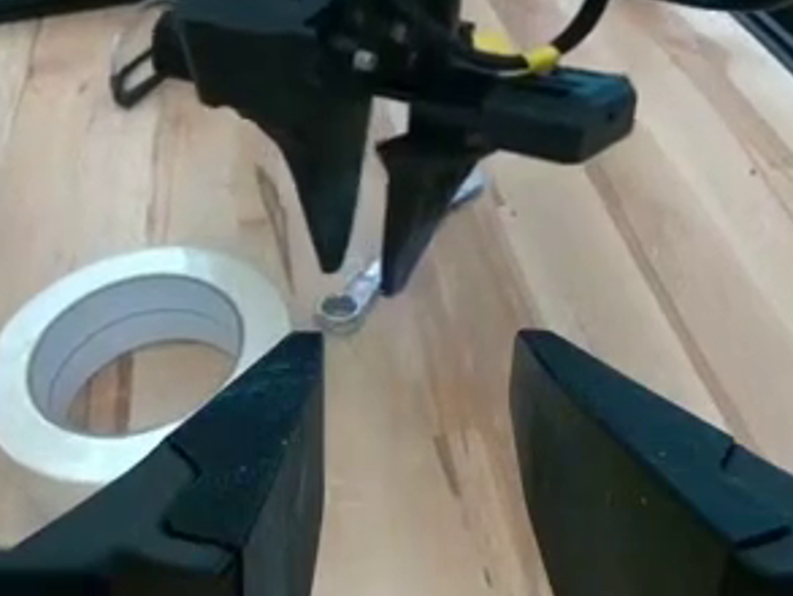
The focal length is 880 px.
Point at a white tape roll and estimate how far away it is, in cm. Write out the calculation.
Pixel: (171, 293)
Endpoints: (7, 448), (228, 257)
Span in the image = √((228 - 7)² + (448 - 257)²) = 292 px
True span ≈ 11.1 cm
Depth = focal length · true span / span in the image = 880 · 11.1 / 292 = 33.5 cm
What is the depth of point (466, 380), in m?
0.344
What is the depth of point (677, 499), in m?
0.066
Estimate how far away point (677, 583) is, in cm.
6.7
